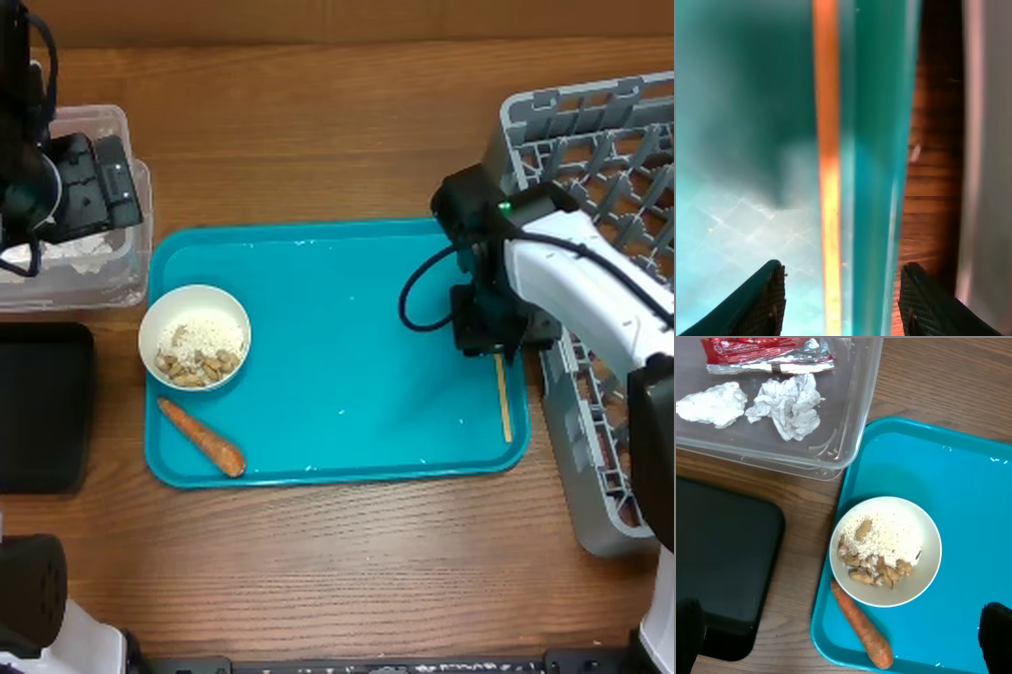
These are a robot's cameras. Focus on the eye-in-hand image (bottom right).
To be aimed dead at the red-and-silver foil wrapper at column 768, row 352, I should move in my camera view up.
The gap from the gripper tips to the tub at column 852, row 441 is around 18 centimetres.
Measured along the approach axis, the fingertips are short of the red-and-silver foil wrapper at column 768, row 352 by 26 centimetres.
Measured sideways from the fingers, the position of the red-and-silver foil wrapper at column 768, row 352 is 7 centimetres left.
